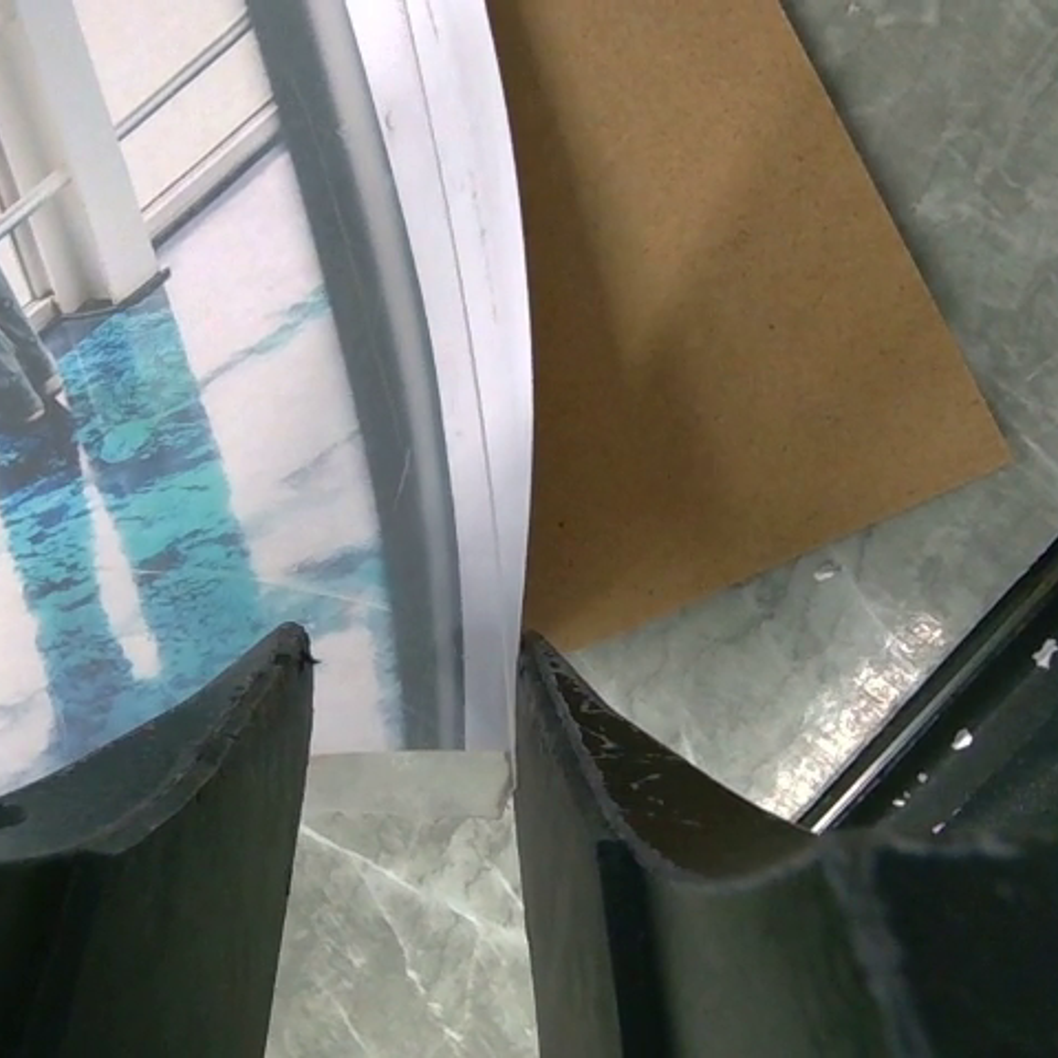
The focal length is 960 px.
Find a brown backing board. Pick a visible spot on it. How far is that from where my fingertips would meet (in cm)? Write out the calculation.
Where the fingertips would meet: at (410, 647), depth ≈ 14.9 cm
Brown backing board: at (759, 406), depth ≈ 16.6 cm
Ahead = object depth − fingertip depth = 16.6 − 14.9 = 1.7 cm
Right of the fingertips ≈ 6.0 cm
Down from the fingertips ≈ -4.0 cm
Total distance = √(ahead² + right² + down²) = √(1.7² + 6.0² + (-4.0)²) = 7.4 cm
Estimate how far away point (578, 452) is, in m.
0.178
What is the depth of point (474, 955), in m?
0.215
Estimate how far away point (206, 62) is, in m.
0.185
